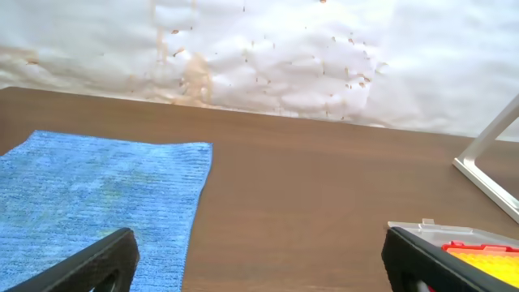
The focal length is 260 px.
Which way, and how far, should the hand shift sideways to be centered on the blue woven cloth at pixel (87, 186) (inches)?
left 9.3 inches

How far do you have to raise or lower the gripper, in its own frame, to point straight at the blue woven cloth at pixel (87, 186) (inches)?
down 5.0 inches

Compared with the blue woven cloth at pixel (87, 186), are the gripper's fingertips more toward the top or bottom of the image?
bottom

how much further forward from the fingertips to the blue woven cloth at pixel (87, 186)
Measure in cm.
around 20.2 centimeters

